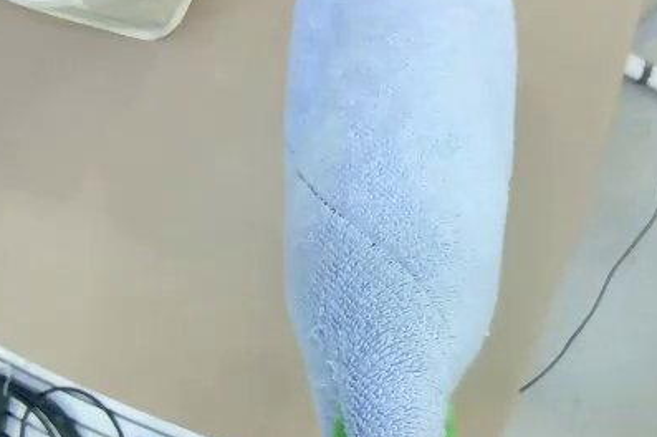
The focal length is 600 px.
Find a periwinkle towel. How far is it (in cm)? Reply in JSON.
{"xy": [401, 176], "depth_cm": 13.0}
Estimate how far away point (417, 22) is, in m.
0.137
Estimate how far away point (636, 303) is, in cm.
143.2
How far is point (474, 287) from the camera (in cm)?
13.2
